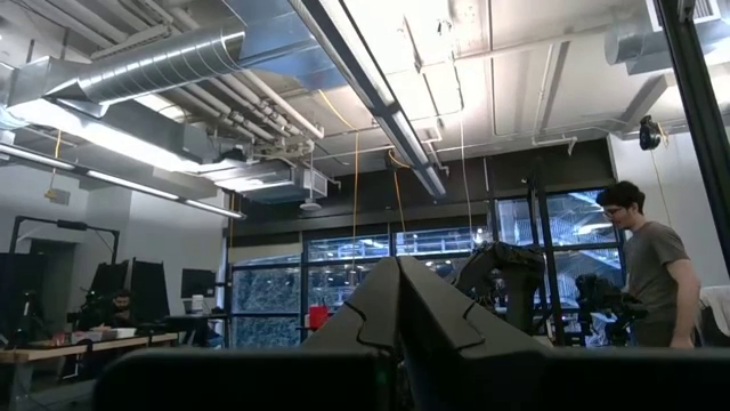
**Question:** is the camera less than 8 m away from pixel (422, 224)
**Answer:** Yes

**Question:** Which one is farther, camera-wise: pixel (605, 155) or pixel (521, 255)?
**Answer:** Pixel (605, 155)

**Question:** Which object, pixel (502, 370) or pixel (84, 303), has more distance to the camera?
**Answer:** Pixel (84, 303)

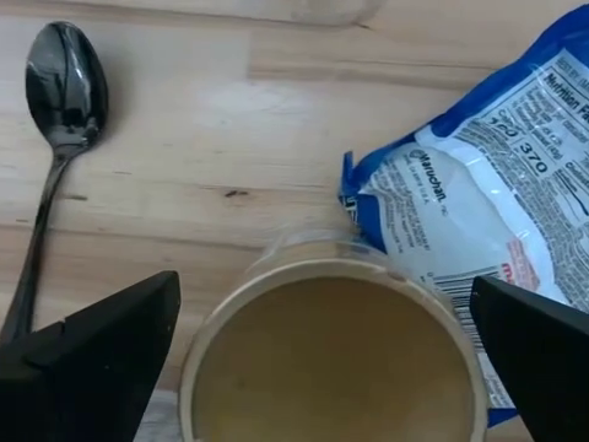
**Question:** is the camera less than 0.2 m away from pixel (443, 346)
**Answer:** Yes

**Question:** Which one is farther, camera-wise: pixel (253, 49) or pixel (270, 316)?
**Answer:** Pixel (253, 49)

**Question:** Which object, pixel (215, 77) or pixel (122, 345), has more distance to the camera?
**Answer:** Pixel (215, 77)

